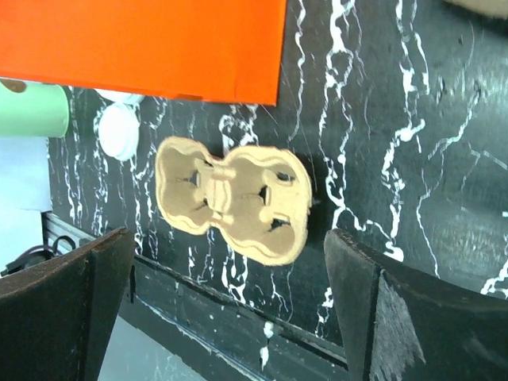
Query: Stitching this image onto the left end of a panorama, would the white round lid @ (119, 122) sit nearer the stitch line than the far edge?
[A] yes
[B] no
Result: [B] no
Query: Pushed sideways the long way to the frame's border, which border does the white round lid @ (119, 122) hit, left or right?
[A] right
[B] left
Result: [A] right
